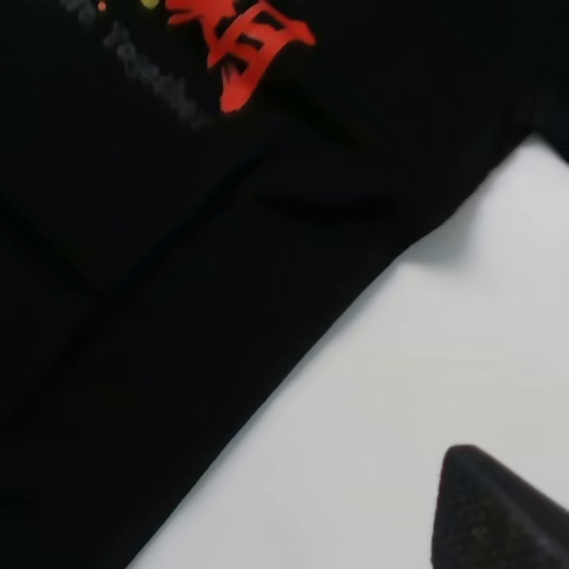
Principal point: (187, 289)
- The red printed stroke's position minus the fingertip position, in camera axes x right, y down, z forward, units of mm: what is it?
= (18, -129, 223)
